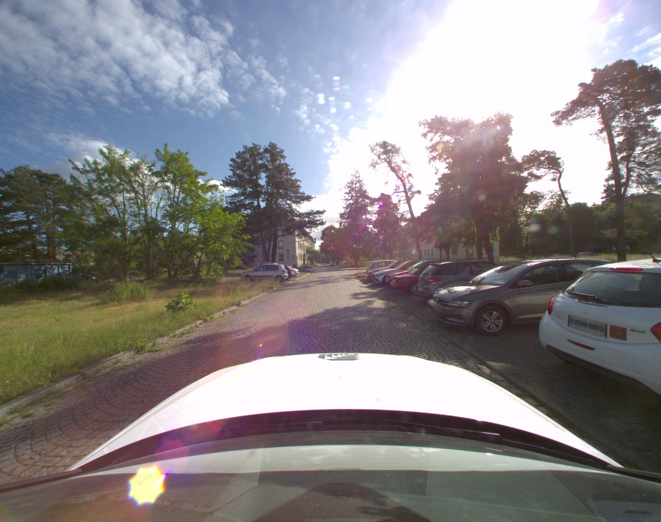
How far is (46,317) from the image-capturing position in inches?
307

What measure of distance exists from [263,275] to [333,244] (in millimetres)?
56313

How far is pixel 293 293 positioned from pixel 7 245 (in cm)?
5178

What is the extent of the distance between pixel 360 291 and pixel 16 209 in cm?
5606

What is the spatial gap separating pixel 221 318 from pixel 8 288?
1140cm

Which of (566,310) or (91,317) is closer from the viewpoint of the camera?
(566,310)

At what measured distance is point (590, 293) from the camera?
2.91 metres

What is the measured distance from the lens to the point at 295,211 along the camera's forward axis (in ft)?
135

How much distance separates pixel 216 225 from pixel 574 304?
1926 centimetres

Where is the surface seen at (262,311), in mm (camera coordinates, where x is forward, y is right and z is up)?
(7989, -2344, -1656)

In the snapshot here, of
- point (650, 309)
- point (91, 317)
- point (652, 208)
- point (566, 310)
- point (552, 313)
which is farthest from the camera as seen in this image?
point (652, 208)

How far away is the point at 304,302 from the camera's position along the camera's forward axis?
30.2ft

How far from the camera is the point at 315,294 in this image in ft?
37.9

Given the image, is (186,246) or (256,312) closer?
(256,312)

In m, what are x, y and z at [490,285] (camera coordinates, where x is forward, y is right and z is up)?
(5.01, 3.15, -0.51)

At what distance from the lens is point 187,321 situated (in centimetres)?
653

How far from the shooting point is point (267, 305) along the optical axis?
899 cm

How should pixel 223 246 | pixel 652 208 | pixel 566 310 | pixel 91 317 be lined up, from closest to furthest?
1. pixel 566 310
2. pixel 91 317
3. pixel 223 246
4. pixel 652 208

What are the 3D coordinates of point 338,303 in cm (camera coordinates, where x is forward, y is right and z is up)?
(875, 11, -154)

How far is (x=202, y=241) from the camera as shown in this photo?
1812 centimetres

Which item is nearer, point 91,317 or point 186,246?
point 91,317

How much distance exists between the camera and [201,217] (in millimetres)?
16566

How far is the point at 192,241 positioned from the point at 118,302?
8781 mm
